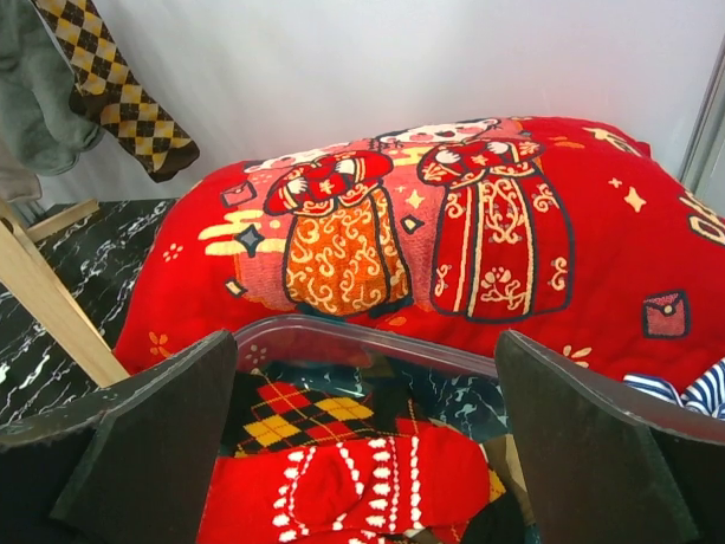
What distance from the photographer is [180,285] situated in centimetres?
45.9

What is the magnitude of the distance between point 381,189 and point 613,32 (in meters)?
0.381

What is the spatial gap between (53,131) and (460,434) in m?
0.696

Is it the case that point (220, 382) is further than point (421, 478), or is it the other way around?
point (421, 478)

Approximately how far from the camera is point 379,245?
0.441m

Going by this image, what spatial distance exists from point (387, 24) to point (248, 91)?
23.2 cm

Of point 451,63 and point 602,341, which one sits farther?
point 451,63

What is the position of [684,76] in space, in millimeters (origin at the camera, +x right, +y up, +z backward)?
(414, 252, -589)

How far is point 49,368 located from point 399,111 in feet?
1.941

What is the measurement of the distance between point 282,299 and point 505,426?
246 mm

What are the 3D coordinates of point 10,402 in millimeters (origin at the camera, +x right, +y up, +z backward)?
(-429, -159, -559)

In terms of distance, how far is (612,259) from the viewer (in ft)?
1.337

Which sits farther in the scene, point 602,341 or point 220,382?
point 602,341

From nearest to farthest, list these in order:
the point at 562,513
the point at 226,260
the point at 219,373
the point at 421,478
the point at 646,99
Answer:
1. the point at 562,513
2. the point at 219,373
3. the point at 421,478
4. the point at 226,260
5. the point at 646,99

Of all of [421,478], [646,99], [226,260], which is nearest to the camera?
[421,478]

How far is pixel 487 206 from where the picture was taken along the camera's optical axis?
0.422 meters

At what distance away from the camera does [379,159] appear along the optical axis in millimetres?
499

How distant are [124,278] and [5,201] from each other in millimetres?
268

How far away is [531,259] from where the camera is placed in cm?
41.5

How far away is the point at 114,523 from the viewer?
7.9 cm

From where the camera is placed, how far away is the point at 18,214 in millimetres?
827

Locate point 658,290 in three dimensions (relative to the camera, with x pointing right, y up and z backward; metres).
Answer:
(0.263, -0.016, -0.405)

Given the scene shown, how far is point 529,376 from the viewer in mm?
117
